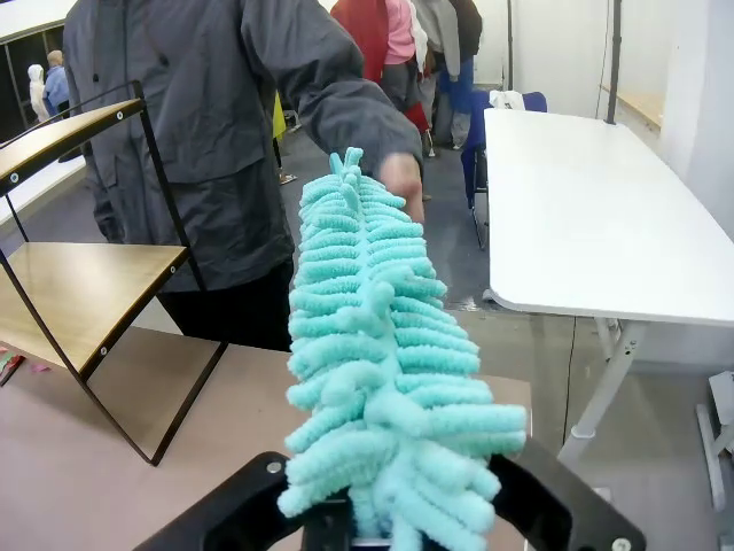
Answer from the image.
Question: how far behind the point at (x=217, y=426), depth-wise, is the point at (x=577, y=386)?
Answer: 0.930 m

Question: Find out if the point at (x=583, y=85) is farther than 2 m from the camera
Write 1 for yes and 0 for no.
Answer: 1

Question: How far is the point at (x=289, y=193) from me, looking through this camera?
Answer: 2.721 m

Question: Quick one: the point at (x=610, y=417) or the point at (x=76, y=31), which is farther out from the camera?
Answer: The point at (x=610, y=417)

